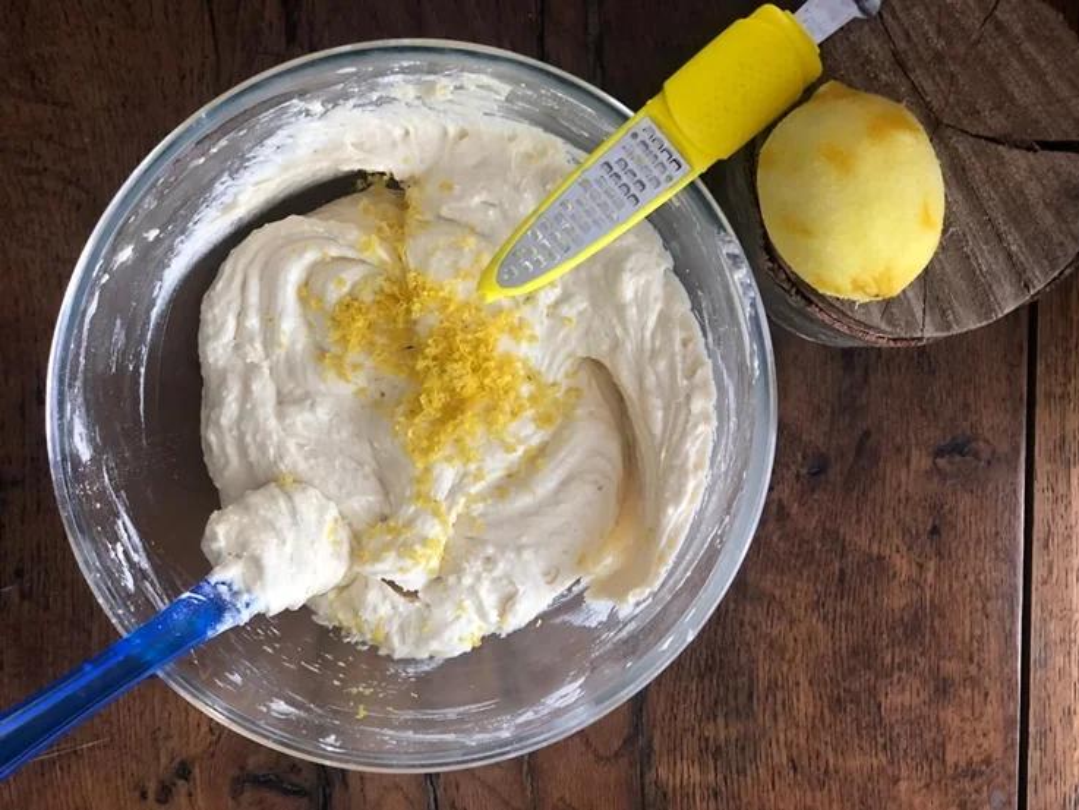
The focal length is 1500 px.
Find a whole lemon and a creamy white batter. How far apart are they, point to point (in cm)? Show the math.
Whole lemon: pixel (852, 194), depth: about 50.5 cm
Creamy white batter: pixel (353, 402), depth: about 52.8 cm
Difference across the image: about 18.4 cm
Depth difference = 52.8 - 50.5 = 2.3 cm
Total distance = sqrt(difference across the image^2 + depth difference^2) = sqrt(18.4^2 + 2.3^2) = 18.5 cm
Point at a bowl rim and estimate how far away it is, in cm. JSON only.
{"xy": [467, 753], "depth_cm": 53.2}
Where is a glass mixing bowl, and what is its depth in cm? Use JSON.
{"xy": [172, 487], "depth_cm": 54.4}
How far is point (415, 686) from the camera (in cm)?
54.8
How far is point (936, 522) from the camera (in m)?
0.576
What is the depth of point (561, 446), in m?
0.533
